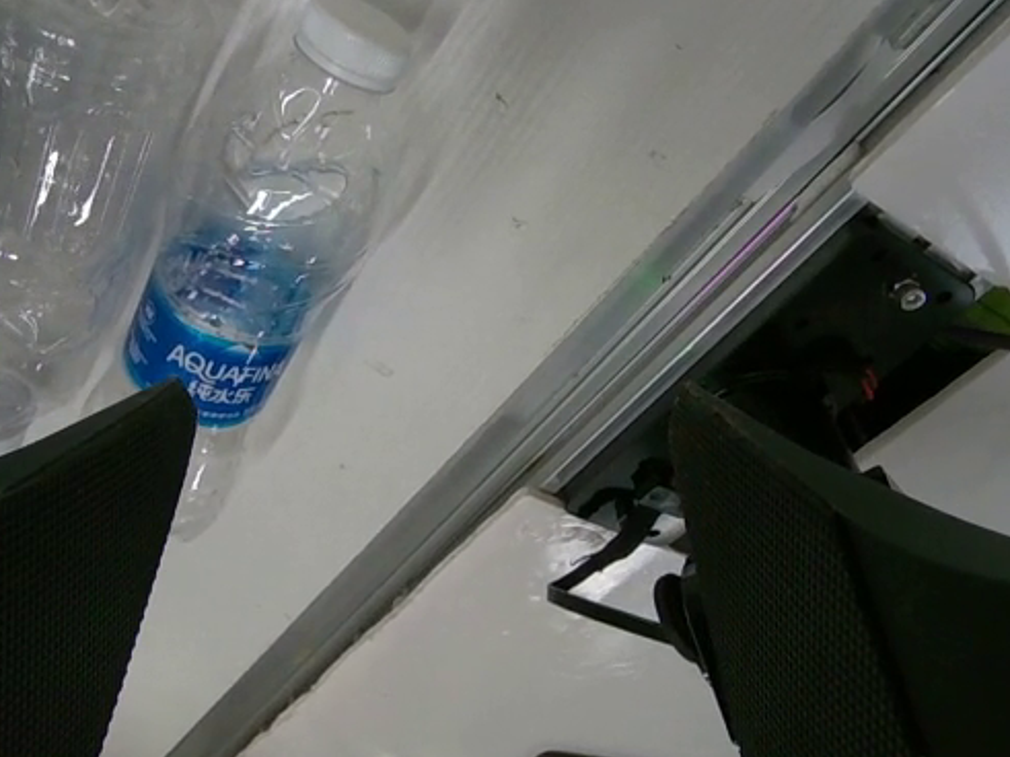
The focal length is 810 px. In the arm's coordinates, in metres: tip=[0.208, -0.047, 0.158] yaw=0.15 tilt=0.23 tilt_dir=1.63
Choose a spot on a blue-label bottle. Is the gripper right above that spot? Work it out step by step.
Blue-label bottle: at (247, 313)
Spot straight below the gripper: (438, 76)
Offset right in the image ≈ -0.062 m
Offset up in the image ≈ -0.058 m
Image right, in the arm's axes = (cos(yaw), sin(yaw)) = (cos(0.15), sin(0.15)) = (0.989, 0.149)
Image up, in the arm's axes = (-sin(yaw), cos(yaw)) = (-0.149, 0.989)
Move = offset right * image right + offset up * image up = -0.062 * (0.989, 0.149) + (-0.058) * (-0.149, 0.989) = (-0.053, -0.067) m
Target = tip + move = (0.208, -0.047) + (-0.053, -0.067) = (0.155, -0.114) m
Distance to move = sqrt((-0.053)^2 + (-0.067)^2) = 0.085 m
Lined up (within 0.02 m)? 0.085 >= 0.02, so no
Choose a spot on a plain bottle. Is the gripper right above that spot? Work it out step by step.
Plain bottle: at (31, 171)
Spot straight below the gripper: (438, 76)
Offset right in the image ≈ -0.109 m
Offset up in the image ≈ -0.001 m
Image right, in the arm's axes = (cos(yaw), sin(yaw)) = (cos(0.15), sin(0.15)) = (0.989, 0.149)
Image up, in the arm's axes = (-sin(yaw), cos(yaw)) = (-0.149, 0.989)
Move = offset right * image right + offset up * image up = -0.109 * (0.989, 0.149) + (-0.001) * (-0.149, 0.989) = (-0.108, -0.017) m
Target = tip + move = (0.208, -0.047) + (-0.108, -0.017) = (0.100, -0.064) m
Distance to move = sqrt((-0.108)^2 + (-0.017)^2) = 0.109 m
Lined up (within 0.02 m)? 0.109 >= 0.02, so no
